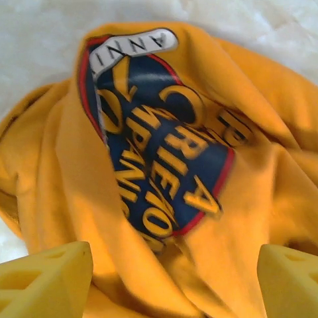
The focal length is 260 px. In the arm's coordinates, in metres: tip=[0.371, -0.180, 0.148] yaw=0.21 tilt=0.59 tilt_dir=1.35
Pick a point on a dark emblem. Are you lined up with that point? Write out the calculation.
Dark emblem: pixel (158, 146)
Spot straight below the gripper: (138, 218)
Error right in the picture: about 0.008 m
Error up in the picture: about 0.049 m
Picture right, in the arm's axes = (cos(yaw), sin(yaw)) = (cos(0.21), sin(0.21)) = (0.978, 0.208)
Picture up, in the arm's axes = (-sin(yaw), cos(yaw)) = (-0.208, 0.978)
Move = error right * picture right + error up * picture up = 0.008 * (0.978, 0.208) + 0.049 * (-0.208, 0.978) = (-0.002, 0.050) m
New position = tip + move = (0.371, -0.180) + (-0.002, 0.050) = (0.369, -0.130) m
Length of the move = sqrt((-0.002)^2 + 0.050^2) = 0.050 m
Lined up (within 0.02 m)? 0.050 >= 0.02, so no
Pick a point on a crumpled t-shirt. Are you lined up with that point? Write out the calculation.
Crumpled t-shirt: pixel (283, 166)
Spot straight below the gripper: (138, 218)
Error right in the picture: about 0.076 m
Error up in the picture: about 0.036 m
Picture right, in the arm's axes = (cos(yaw), sin(yaw)) = (cos(0.21), sin(0.21)) = (0.978, 0.208)
Picture up, in the arm's axes = (-sin(yaw), cos(yaw)) = (-0.208, 0.978)
Move = error right * picture right + error up * picture up = 0.076 * (0.978, 0.208) + 0.036 * (-0.208, 0.978) = (0.067, 0.051) m
New position = tip + move = (0.371, -0.180) + (0.067, 0.051) = (0.438, -0.129) m
Length of the move = sqrt(0.067^2 + 0.051^2) = 0.084 m
Lined up (within 0.02 m)? 0.084 >= 0.02, so no
